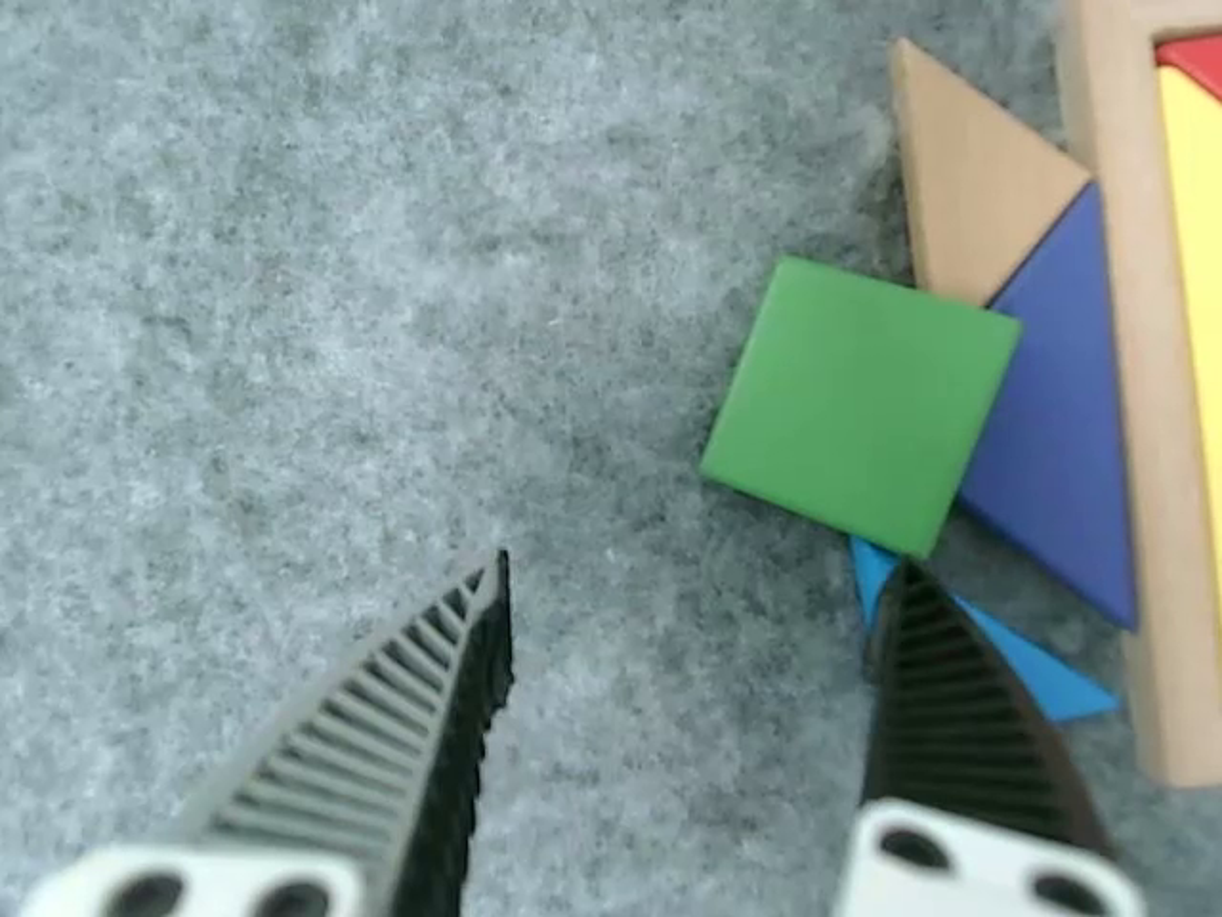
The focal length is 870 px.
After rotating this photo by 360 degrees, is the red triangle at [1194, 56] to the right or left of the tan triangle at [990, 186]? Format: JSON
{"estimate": "right"}
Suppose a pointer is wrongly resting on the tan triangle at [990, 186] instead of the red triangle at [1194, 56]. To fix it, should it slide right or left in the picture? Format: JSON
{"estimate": "right"}
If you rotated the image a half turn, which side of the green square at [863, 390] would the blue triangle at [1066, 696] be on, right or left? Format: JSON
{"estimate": "left"}
